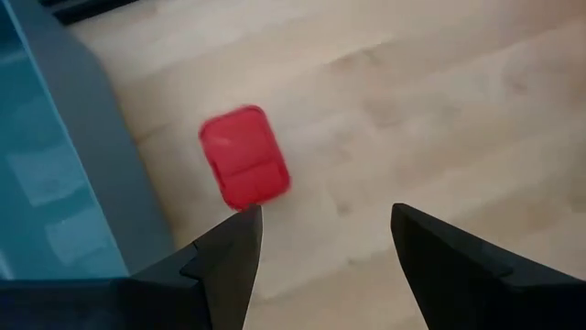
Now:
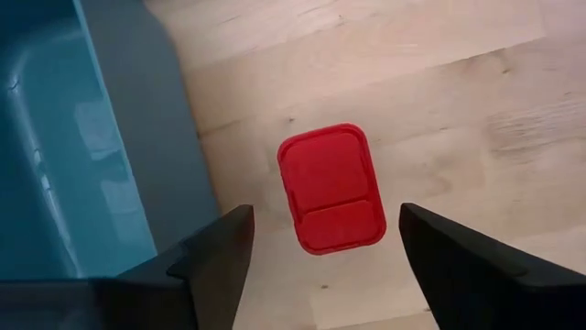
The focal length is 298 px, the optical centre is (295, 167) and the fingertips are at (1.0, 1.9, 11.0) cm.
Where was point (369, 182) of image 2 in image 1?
[272, 146]
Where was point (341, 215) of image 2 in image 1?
[254, 175]
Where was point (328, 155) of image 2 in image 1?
[238, 129]
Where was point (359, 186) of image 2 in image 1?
[265, 150]
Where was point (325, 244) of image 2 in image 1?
[245, 200]
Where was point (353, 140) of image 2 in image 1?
[257, 115]
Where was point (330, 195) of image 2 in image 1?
[244, 160]
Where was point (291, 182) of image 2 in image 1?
[212, 155]
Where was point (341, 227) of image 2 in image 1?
[255, 185]
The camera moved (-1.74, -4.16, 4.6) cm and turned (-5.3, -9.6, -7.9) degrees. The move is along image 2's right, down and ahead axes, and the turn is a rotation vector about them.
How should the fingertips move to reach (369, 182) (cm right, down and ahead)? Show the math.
Match in image 1: (272, 146)
Lens distortion: small
With the camera's turn undone = (272, 146) rotated by (5.3, 9.6, 7.9) degrees = (327, 118)
Disparity in y = 118 - 182 = -64 px
Pixels from centre = 118 - 167 = -49 px
Depth = (focal length * move down - pixels from centre * move ahead) / disparity = (298 * (-4.16) - (-49) * 4.6) / (-64) = (-1239.68 - (-225.4)) / (-64) = -1014.28 / (-64) = 15.8 cm
Right of the camera = (x - centre x) * depth / focal length = (369 - 295) * 15.8 / 298 = 3.9 cm
Down from the camera = (y - centre y) * depth / focal length = (182 - 167) * 15.8 / 298 = 0.8 cm
Offset = (right, down, depth) - fingertips = (3.9, 0.8, 15.8) - (1.0, 1.9, 11.0) = (2.9, -1.1, 4.8) cm
Between the fingers? no
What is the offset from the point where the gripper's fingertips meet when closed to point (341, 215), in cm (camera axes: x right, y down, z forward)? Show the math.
Match in image 1: (254, 175)
Lens distortion: small
With the camera's turn undone = (254, 175) rotated by (5.3, 9.6, 7.9) degrees = (305, 145)
Disparity in y = 145 - 215 = -70 px
Pixels from centre = 145 - 167 = -22 px
Depth = (focal length * move down - pixels from centre * move ahead) / disparity = (298 * (-4.16) - (-22) * 4.6) / (-70) = (-1239.68 - (-101.2)) / (-70) = -1138.48 / (-70) = 16.3 cm
Right of the camera = (x - centre x) * depth / focal length = (341 - 295) * 16.3 / 298 = 2.5 cm
Down from the camera = (y - centre y) * depth / focal length = (215 - 167) * 16.3 / 298 = 2.6 cm
Offset = (right, down, depth) - fingertips = (2.5, 2.6, 16.3) - (1.0, 1.9, 11.0) = (1.5, 0.7, 5.3) cm
Between the fingers? no
